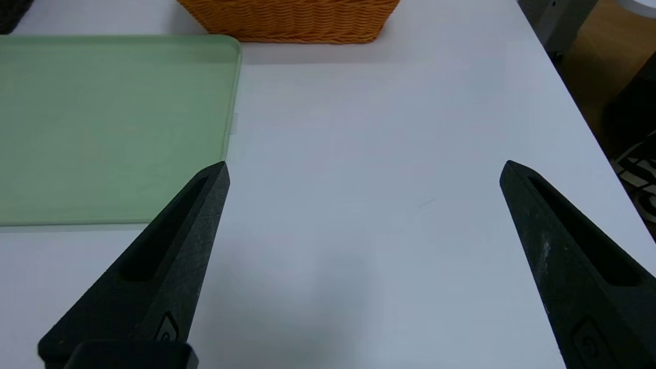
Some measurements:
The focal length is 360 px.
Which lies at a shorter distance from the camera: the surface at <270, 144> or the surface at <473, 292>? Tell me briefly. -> That's the surface at <473, 292>.
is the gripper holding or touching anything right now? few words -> No, nothing between the jaws
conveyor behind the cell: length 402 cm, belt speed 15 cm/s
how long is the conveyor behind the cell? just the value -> 402 cm
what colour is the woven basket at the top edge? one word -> Orange
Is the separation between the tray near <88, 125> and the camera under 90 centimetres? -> Yes
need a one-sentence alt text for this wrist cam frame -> Open black gripper jaws over a white table with a flat green tray and part of a woven basket.
